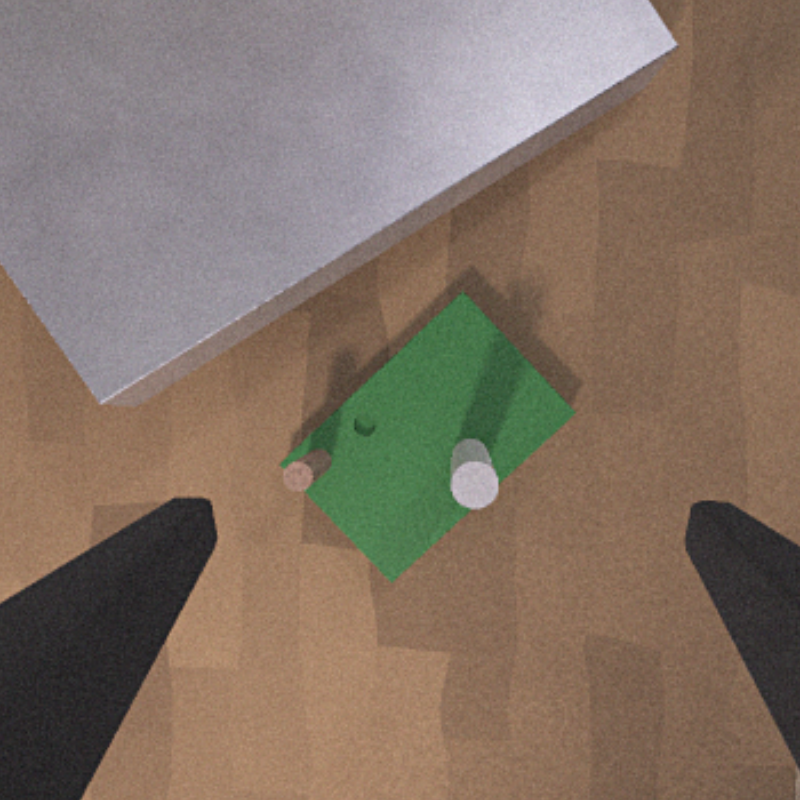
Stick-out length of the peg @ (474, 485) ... 53 millimetres
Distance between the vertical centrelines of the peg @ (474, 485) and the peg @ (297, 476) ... 64 millimetres
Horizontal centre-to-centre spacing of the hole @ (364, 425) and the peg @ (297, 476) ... 25 millimetres
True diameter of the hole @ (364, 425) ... 9 millimetres
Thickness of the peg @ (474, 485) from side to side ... 16 millimetres
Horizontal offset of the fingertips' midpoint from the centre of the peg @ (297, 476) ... 58 millimetres
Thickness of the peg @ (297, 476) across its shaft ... 11 millimetres
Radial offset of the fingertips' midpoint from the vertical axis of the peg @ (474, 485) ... 10 millimetres
